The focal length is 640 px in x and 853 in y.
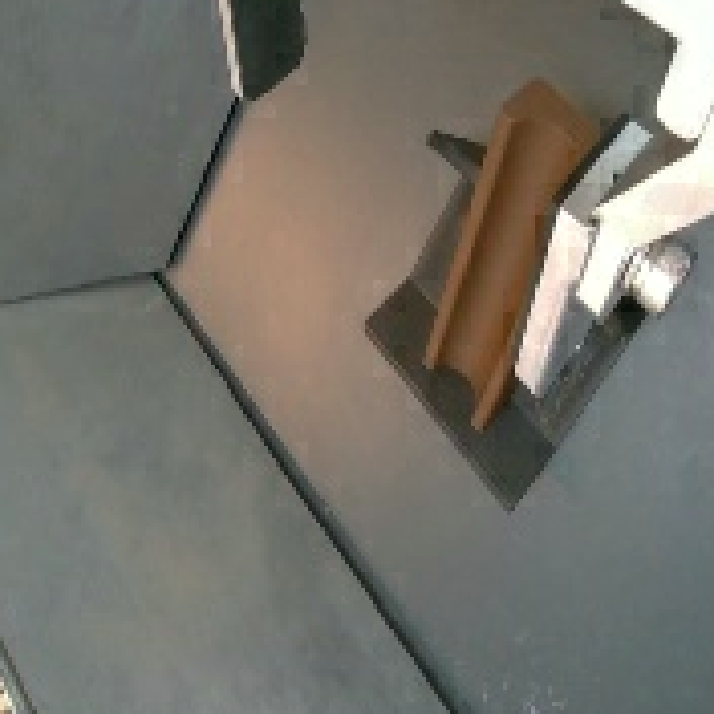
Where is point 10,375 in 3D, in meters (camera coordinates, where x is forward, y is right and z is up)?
(0.494, -0.271, -0.010)

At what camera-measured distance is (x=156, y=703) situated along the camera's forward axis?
1.374 ft

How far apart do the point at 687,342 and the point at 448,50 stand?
0.611ft

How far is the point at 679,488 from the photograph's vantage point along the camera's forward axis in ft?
1.120

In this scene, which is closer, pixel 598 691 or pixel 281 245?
pixel 598 691

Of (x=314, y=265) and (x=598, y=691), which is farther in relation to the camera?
(x=314, y=265)

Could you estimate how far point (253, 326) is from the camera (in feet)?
1.575

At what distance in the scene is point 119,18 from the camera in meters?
0.425

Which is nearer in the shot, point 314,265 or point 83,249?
point 314,265

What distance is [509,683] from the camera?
1.328 ft

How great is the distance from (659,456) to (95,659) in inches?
14.39

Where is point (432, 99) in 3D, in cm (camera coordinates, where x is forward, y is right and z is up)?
(38.9, 4.7, 12.1)

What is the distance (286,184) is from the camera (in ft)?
1.480

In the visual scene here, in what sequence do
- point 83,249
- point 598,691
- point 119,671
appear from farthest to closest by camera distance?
point 83,249 → point 119,671 → point 598,691

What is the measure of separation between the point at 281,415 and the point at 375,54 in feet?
0.673

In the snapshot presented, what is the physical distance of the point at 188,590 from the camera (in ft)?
1.450

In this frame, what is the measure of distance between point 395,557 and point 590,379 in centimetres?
16.4

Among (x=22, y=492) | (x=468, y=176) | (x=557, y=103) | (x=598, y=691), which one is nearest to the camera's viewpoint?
(x=557, y=103)

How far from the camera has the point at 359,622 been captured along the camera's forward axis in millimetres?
434

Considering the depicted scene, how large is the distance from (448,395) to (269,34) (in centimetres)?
24.9

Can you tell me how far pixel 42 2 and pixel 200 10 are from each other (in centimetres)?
10.4

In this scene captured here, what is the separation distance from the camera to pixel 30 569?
1.463 ft

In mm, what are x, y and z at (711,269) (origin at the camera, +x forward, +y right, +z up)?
(322, 183, 34)
